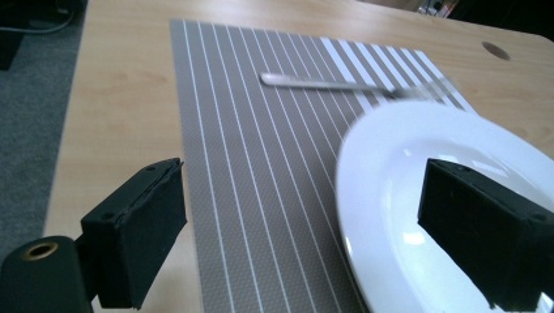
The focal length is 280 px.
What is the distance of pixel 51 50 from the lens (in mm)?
1154

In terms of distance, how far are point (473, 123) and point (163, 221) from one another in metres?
0.232

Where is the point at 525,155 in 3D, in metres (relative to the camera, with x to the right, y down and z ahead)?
(0.184, -0.001, 0.207)

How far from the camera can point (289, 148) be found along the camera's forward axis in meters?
0.198

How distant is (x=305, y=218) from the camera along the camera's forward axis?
0.553 feet

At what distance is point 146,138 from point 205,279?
0.297 ft

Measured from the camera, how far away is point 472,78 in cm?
35.4

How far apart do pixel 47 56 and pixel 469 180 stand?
148.9 centimetres

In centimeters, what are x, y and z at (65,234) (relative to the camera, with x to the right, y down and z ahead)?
(-9.7, 3.6, 13.0)

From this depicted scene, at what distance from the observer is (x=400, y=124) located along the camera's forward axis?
0.633 ft

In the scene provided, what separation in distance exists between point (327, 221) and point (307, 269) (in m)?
0.033

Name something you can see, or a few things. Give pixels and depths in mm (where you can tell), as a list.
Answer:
- white plate (414,196)
- striped placemat (261,170): 181 mm

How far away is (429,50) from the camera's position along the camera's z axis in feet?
1.219

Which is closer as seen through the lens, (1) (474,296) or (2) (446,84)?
(1) (474,296)

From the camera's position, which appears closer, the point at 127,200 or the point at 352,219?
the point at 127,200

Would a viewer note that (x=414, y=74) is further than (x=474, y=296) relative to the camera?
Yes

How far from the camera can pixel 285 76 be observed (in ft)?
0.801

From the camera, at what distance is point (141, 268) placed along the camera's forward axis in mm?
69
